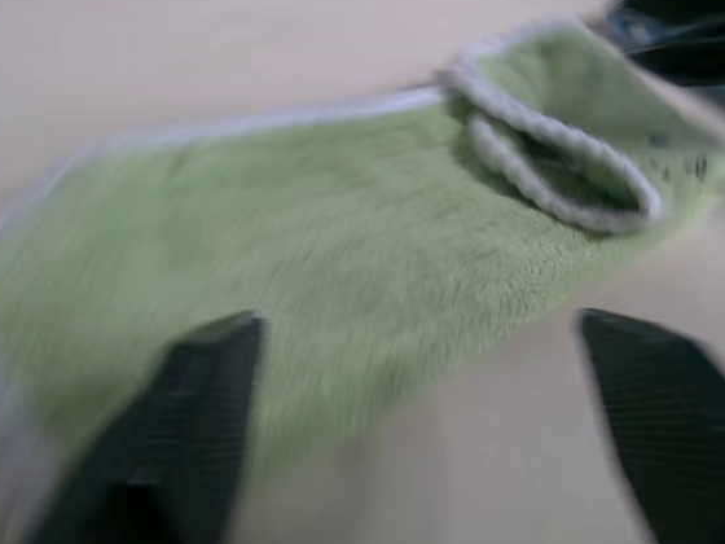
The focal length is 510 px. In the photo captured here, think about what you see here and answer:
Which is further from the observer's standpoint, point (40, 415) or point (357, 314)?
point (357, 314)

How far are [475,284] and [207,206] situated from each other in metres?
0.092

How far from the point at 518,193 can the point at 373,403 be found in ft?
0.380

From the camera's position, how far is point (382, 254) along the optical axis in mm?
171

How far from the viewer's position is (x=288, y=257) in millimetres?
161

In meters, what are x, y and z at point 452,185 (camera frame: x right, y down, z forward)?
(0.036, -0.034, 0.205)

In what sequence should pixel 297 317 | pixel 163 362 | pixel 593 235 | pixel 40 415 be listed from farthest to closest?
1. pixel 593 235
2. pixel 297 317
3. pixel 40 415
4. pixel 163 362

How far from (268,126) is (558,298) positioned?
127 mm

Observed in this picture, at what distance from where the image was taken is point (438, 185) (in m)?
0.203

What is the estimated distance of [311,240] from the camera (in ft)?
0.553

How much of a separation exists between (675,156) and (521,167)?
0.291ft

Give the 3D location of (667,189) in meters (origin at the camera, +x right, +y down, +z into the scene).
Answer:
(0.136, -0.037, 0.224)

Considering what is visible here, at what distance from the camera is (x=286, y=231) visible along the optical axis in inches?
6.65

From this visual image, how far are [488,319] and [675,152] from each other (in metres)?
0.149

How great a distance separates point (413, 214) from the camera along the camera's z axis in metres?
0.189

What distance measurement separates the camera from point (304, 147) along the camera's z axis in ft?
0.657

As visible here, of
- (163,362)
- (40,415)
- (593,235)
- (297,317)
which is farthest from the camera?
(593,235)

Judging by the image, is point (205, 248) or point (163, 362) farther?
point (205, 248)

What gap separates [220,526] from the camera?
0.073 metres

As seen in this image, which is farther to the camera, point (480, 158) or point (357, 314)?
point (480, 158)

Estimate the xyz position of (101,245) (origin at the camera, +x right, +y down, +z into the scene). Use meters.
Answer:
(-0.073, -0.007, 0.145)

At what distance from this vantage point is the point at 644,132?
0.241 meters

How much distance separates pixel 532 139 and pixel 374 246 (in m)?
0.100
